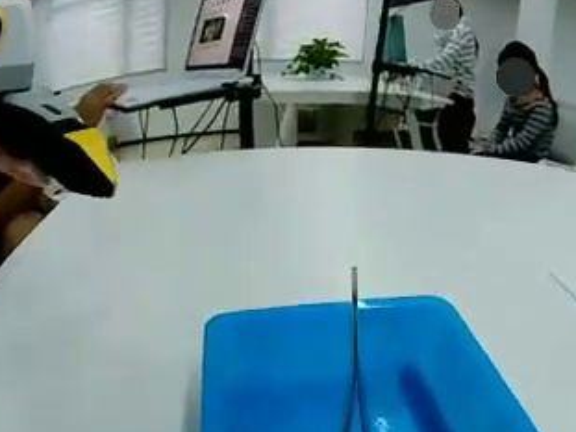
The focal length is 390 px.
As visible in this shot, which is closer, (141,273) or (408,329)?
(408,329)

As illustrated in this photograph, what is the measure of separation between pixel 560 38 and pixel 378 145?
256.1 centimetres

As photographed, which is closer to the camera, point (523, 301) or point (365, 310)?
point (365, 310)

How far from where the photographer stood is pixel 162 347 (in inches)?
9.07

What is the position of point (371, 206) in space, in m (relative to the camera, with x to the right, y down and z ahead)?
(0.094, -0.012, 0.440)

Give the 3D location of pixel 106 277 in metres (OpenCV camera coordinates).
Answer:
(-0.160, 0.044, 0.314)

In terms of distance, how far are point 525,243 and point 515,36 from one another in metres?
4.632

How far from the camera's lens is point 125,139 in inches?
173.87

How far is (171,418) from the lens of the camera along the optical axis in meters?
0.178

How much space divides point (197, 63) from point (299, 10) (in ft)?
11.574

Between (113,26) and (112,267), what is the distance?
466.2 cm

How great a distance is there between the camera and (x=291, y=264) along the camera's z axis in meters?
0.321

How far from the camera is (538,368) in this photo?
0.195 m

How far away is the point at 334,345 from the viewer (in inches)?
7.34

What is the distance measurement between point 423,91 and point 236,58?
5.306 ft

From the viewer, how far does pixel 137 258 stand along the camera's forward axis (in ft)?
1.119

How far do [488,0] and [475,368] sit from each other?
4837 mm

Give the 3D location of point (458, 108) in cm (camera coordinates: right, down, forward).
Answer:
(97.7, -69.5, 215.2)

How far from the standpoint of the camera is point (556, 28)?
9.423 ft

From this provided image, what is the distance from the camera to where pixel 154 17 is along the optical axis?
3.905m

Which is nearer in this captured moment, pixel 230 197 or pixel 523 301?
pixel 523 301

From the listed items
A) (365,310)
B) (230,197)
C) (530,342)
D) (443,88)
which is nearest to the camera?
(365,310)

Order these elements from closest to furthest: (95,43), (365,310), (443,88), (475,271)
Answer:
1. (365,310)
2. (475,271)
3. (443,88)
4. (95,43)
